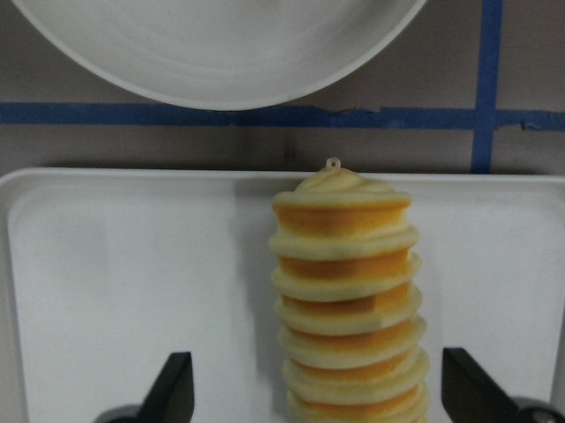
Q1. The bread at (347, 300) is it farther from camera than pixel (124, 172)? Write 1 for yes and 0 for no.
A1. 0

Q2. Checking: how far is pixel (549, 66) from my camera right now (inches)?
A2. About 7.6 in from the camera.

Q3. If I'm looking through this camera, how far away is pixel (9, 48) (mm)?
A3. The depth is 185 mm.

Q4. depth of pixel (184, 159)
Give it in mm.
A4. Its depth is about 196 mm.

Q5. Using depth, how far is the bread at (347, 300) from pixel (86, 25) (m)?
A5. I'd say 0.155 m.

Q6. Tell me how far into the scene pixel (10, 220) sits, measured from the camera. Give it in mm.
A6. The depth is 196 mm.

